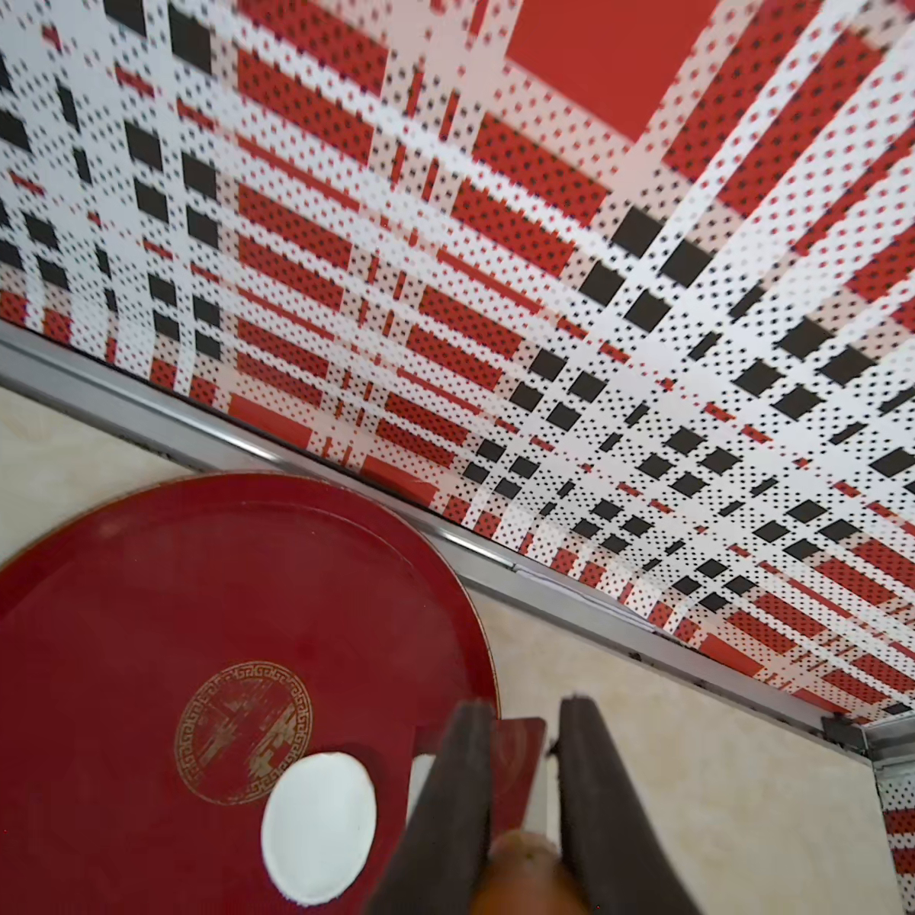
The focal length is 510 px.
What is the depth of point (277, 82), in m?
0.25
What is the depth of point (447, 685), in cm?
35.8
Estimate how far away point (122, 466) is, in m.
0.35
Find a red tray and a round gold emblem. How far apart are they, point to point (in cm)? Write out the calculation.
Red tray: at (237, 624), depth ~ 32.5 cm
Round gold emblem: at (242, 735), depth ~ 29.6 cm
Gap across the image ~ 5.4 cm
Depth gap = 32.5 - 29.6 = 2.9 cm
Distance = sqrt(gap across the image**2 + depth gap**2) = sqrt(5.4**2 + 2.9**2) = 6.1 cm
